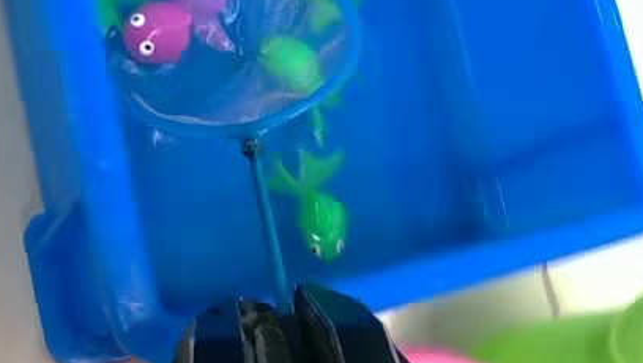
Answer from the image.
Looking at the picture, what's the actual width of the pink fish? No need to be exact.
22 mm
